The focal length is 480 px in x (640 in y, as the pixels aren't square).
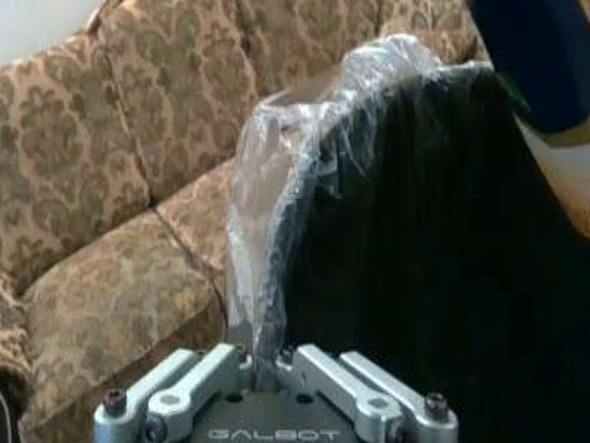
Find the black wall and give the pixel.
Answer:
(449, 264)

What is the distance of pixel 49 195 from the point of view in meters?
1.52

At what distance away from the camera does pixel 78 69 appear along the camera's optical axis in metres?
1.57

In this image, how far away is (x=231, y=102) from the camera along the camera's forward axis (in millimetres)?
1824

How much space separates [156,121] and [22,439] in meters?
0.92

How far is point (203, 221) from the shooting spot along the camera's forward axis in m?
1.49

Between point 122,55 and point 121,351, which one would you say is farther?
point 122,55

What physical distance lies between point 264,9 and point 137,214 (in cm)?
78.5

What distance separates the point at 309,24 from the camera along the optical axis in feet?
6.38

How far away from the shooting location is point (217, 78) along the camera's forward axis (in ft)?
5.89

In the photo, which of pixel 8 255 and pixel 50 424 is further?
pixel 8 255

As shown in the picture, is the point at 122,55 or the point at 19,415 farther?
the point at 122,55

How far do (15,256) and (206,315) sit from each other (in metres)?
0.72

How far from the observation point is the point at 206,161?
178.3 centimetres

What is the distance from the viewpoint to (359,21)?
2.06 m

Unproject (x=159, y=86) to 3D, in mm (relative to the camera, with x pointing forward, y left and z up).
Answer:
(1696, 500, 374)

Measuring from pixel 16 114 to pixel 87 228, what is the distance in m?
0.37

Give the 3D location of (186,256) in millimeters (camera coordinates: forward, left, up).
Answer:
(1386, 323, -77)
